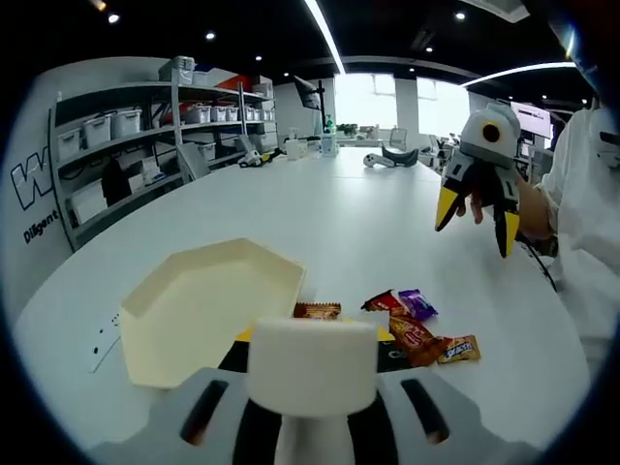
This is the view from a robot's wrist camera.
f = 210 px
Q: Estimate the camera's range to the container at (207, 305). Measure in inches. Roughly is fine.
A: 7 inches
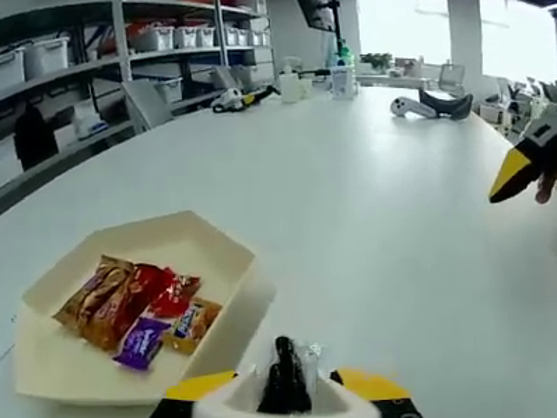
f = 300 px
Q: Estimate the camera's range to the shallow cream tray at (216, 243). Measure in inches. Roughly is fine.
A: 9 inches
